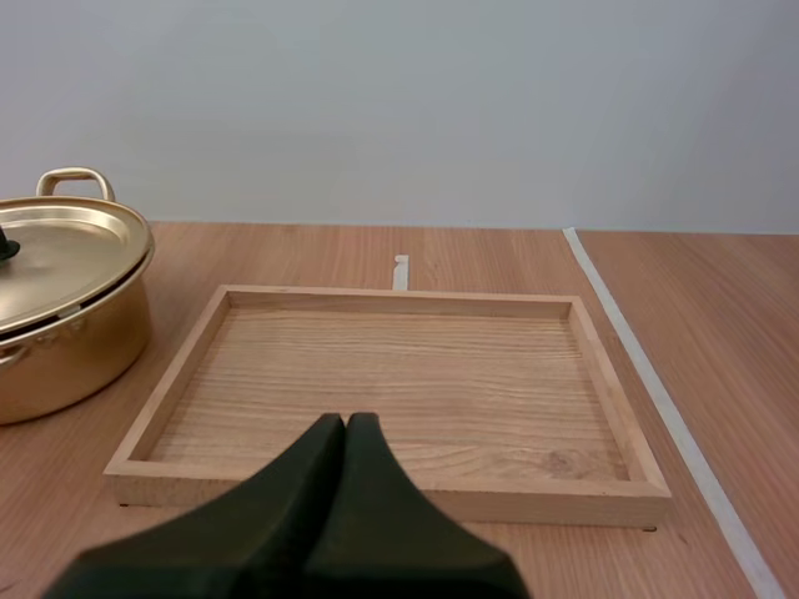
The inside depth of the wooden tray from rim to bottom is 1.6cm.
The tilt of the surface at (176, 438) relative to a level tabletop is 2°.
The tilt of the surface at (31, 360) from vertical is 15°.
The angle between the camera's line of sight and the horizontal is 35°.
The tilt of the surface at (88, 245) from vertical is 80°.
